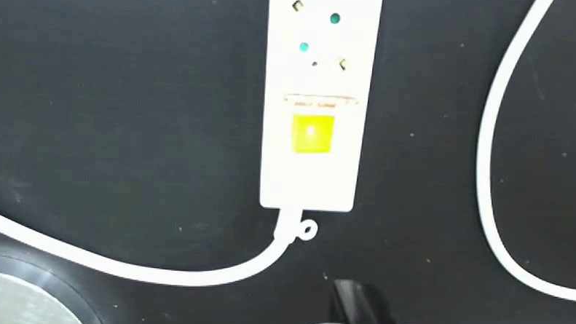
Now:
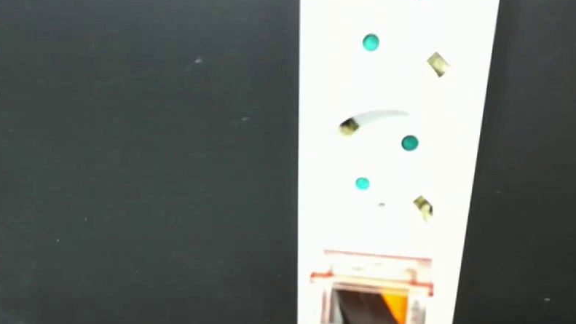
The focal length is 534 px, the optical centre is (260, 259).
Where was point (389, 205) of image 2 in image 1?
[319, 64]
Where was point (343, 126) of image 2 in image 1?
[294, 4]
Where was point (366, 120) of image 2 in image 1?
[307, 1]
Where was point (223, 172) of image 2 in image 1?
[196, 45]
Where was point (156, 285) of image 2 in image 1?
[137, 139]
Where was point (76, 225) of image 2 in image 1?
[69, 90]
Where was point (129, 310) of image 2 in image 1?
[113, 162]
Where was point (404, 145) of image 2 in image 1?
[331, 20]
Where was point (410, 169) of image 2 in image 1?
[334, 37]
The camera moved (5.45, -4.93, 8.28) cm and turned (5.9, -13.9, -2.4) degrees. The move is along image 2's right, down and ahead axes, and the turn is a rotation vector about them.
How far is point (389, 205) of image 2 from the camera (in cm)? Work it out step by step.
In image 1: (319, 64)
Lens distortion: small
Without the rotation = (319, 64) rotated by (-5.9, 13.9, 2.4) degrees = (460, 120)
Shift in y = 120 - 205 = -85 px
Pixels from centre = 120 - 259 = -139 px
Depth = (focal length · move down - pixels from centre · move ahead) / shift = (534 · (-4.93) - (-139) · 8.28) / (-85) = (-2632.62 - (-1150.92)) / (-85) = -1481.7 / (-85) = 17.4 cm
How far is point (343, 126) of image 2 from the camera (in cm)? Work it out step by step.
In image 1: (294, 4)
Lens distortion: small
Without the rotation = (294, 4) rotated by (-5.9, 13.9, 2.4) degrees = (434, 63)
Shift in x = 434 - 343 = 91 px
Pixels from centre = 434 - 260 = 174 px
Depth = (focal length · move right - pixels from centre · move ahead) / shift = (534 · 5.45 - 174 · 8.28) / 91 = (2910.3 - 1440.72) / 91 = 1469.58 / 91 = 16.1 cm
